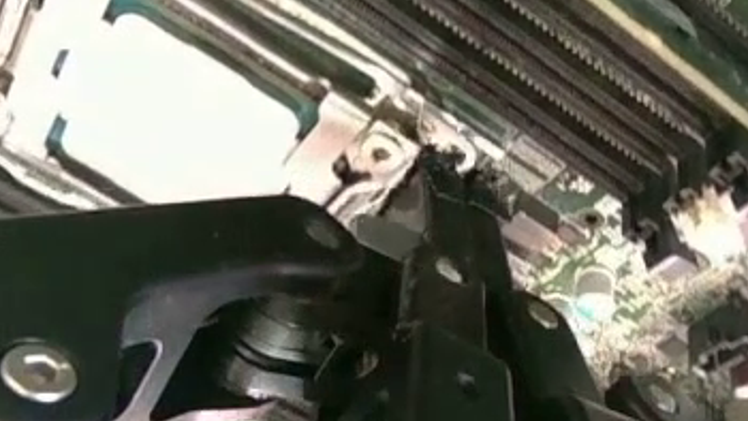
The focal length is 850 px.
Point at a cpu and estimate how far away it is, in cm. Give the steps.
Pixel: (167, 107)
Edge pixels: (67, 68), (285, 182)
Size in pixels = √((285 - 67)² + (182 - 68)²) = 246 px
Physical size ≈ 4.7 cm
Depth = focal length × physical size / size in pixels = 850 × 4.7 / 246 = 16.2 cm
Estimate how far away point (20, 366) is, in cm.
7.0
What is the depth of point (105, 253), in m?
0.09
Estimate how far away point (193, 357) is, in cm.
10.9
